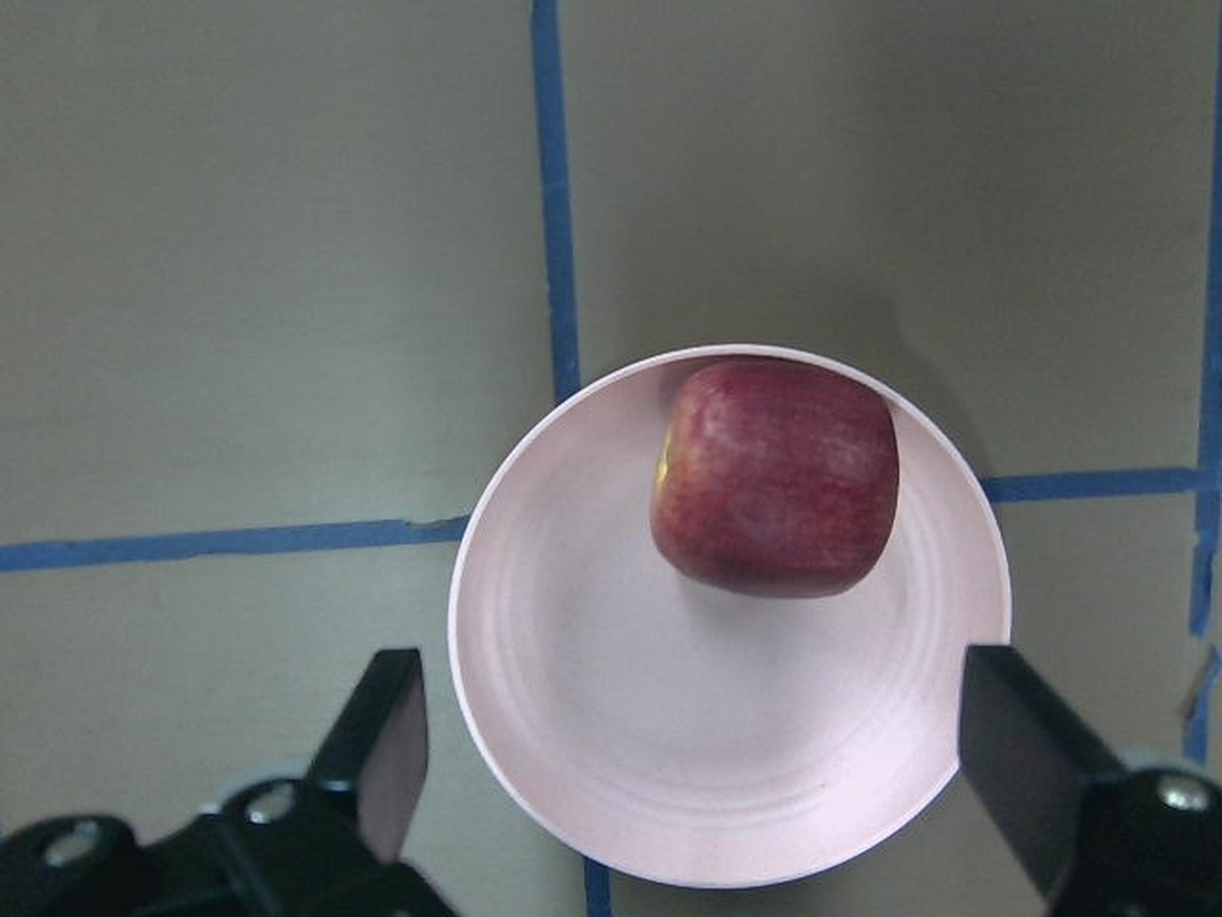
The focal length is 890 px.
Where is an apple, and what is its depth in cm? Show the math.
Position in the image: (778, 467)
Opposite edges: (661, 455), (897, 502)
Size in the image = √((897 - 661)² + (502 - 455)²) = 241 px
Actual size ≈ 7.0 cm
Distance = focal length × actual size / size in the image = 890 × 7.0 / 241 = 25.9 cm
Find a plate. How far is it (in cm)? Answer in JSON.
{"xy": [707, 736], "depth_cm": 34.4}
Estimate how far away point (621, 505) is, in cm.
32.8
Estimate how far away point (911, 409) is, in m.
0.30
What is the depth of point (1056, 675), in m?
0.35
